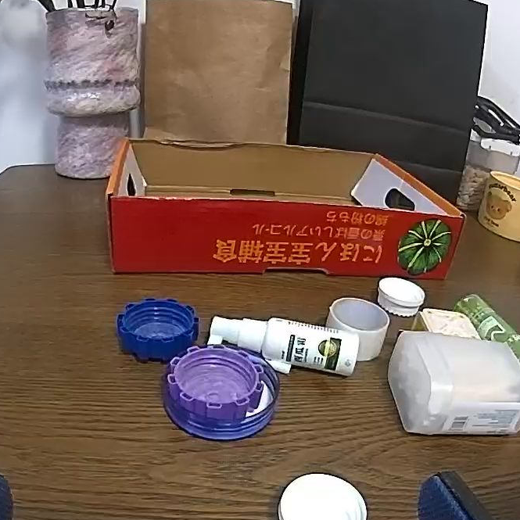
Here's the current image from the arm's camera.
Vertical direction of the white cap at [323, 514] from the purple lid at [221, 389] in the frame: down
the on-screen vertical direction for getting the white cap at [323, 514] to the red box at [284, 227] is up
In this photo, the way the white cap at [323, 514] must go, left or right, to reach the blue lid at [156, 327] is left.
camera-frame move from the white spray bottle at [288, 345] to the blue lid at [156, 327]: 0.084m to the left, 0.011m up and 0.020m forward
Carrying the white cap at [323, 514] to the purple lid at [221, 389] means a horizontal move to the left in the frame.
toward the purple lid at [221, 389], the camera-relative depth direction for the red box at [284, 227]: closer
